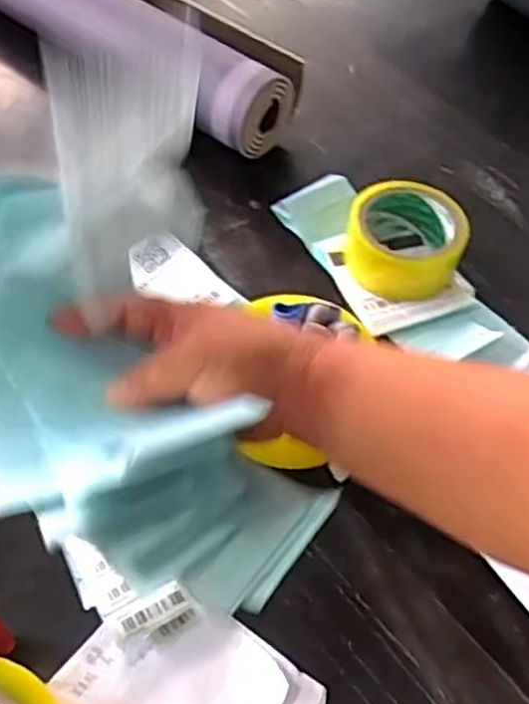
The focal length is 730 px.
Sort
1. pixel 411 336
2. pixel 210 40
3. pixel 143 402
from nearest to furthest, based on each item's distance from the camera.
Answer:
pixel 143 402 → pixel 411 336 → pixel 210 40

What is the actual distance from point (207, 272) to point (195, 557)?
0.290m

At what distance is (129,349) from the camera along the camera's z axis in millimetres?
409

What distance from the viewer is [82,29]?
0.753 metres

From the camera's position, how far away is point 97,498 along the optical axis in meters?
0.331

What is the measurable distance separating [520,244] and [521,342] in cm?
11.6

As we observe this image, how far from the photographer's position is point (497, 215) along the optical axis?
2.260 ft

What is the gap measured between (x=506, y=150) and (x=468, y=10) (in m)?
0.240

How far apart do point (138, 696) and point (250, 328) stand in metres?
0.235

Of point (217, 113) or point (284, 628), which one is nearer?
point (284, 628)

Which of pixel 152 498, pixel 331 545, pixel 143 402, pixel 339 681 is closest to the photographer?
pixel 152 498

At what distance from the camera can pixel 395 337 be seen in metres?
0.592

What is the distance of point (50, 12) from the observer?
775 mm

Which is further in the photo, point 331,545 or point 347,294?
point 347,294

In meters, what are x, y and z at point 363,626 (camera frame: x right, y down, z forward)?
(0.064, 0.177, 0.459)

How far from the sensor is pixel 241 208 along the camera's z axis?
673 millimetres

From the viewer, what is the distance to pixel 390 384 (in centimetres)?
36.4

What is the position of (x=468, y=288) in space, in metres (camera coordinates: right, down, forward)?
(0.174, -0.053, 0.626)

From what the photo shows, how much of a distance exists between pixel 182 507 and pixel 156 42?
511mm

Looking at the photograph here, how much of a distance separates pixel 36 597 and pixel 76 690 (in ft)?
0.229

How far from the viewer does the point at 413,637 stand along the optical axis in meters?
0.455

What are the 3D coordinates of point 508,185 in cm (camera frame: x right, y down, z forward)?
(23.5, -15.9, 71.3)

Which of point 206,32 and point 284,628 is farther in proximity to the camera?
point 206,32
